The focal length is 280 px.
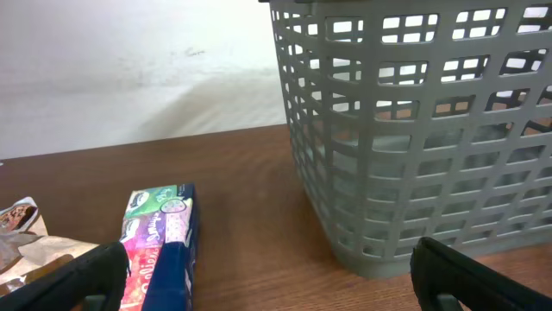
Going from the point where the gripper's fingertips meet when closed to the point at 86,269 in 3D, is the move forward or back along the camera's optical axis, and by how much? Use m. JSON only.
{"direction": "back", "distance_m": 0.023}

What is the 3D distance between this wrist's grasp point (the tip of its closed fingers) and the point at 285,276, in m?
0.216

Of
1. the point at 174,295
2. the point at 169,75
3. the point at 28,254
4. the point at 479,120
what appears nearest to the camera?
the point at 479,120

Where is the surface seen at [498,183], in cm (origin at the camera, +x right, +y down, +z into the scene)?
(18.1, 2.2, 22.6)

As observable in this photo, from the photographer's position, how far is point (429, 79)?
0.506ft

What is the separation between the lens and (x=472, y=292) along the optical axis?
0.069 meters

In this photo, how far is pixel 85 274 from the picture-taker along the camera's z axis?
2.85 inches

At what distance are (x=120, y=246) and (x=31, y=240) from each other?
299 millimetres

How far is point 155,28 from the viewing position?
1.694 feet

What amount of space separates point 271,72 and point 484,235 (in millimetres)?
461

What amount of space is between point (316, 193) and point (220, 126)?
379 mm

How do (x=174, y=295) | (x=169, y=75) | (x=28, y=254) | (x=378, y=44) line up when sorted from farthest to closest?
(x=169, y=75) > (x=28, y=254) > (x=174, y=295) > (x=378, y=44)

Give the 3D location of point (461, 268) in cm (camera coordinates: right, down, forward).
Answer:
(4.9, 3.0, 7.3)

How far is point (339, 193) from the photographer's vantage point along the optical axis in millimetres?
230

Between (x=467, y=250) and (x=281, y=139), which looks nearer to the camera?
(x=467, y=250)

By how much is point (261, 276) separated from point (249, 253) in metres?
0.035

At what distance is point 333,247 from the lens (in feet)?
1.000

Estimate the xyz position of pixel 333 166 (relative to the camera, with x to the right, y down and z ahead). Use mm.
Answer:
(45, 8, 221)

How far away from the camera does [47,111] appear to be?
0.549 metres

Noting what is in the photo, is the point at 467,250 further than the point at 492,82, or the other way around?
the point at 467,250

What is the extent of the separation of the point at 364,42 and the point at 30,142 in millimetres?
698

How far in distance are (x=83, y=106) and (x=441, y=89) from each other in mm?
629

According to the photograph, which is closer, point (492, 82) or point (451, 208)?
point (492, 82)

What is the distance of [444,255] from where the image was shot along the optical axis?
0.080 metres

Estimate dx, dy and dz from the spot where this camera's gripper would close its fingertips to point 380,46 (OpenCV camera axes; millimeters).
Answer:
(55, -91, 50)

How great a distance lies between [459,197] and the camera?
0.217 m

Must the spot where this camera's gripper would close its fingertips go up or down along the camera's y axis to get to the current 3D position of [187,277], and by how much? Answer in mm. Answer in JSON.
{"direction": "down", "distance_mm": 73}
